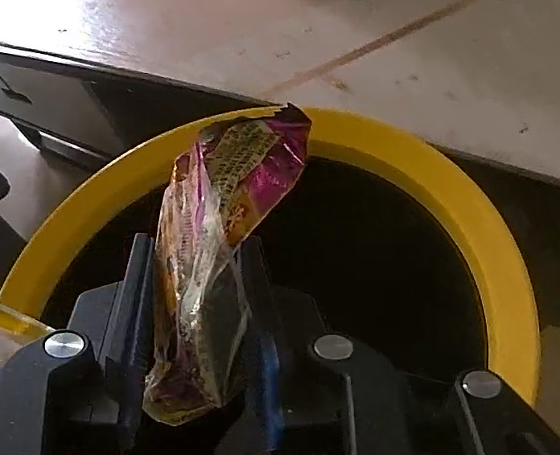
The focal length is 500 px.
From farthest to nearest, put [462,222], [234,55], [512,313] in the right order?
[234,55] → [462,222] → [512,313]

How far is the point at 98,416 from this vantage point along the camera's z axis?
0.07 m

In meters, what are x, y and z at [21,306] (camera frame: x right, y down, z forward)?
(-0.142, 0.050, 0.250)

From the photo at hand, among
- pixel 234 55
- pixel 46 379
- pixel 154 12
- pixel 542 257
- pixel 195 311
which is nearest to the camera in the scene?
pixel 46 379

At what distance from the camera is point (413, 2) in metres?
0.41

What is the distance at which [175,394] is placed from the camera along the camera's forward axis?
10.1cm

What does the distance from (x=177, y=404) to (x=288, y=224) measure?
0.21 m

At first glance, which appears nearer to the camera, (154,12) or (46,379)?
(46,379)

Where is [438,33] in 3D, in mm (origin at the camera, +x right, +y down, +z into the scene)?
(141, -159, 386)

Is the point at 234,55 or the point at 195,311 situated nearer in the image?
the point at 195,311

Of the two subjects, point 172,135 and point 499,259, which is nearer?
point 499,259

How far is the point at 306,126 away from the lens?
0.404 ft

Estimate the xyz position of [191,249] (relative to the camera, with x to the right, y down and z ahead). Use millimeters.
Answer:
(-19, 5, 104)

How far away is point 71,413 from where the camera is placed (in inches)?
2.75

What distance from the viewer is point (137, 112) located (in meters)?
0.54

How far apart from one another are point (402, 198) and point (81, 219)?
0.18 m

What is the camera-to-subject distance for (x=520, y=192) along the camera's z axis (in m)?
0.32

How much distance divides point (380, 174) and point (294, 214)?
0.07 m

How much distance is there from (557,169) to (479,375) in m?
0.27

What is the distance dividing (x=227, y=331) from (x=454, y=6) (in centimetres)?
40.4

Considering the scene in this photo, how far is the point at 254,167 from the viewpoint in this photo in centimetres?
11.3

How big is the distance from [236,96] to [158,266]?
32.5 centimetres

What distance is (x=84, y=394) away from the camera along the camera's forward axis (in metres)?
0.07
